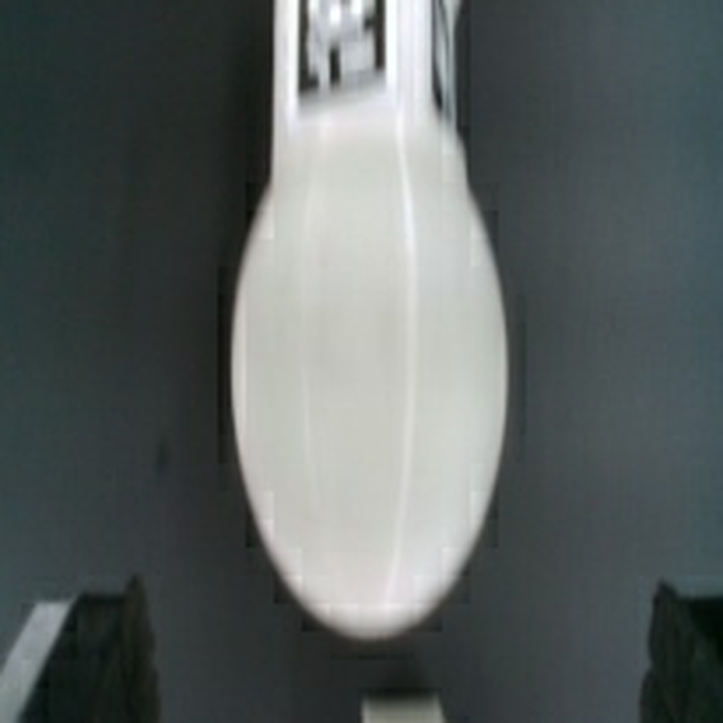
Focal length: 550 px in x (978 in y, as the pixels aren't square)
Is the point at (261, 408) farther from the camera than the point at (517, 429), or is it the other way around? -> the point at (517, 429)
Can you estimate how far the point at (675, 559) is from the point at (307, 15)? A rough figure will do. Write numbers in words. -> thirteen centimetres
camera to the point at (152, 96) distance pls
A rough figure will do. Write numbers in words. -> fifteen centimetres
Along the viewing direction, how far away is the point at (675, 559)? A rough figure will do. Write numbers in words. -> sixteen centimetres
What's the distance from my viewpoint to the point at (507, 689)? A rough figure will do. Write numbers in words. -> sixteen centimetres
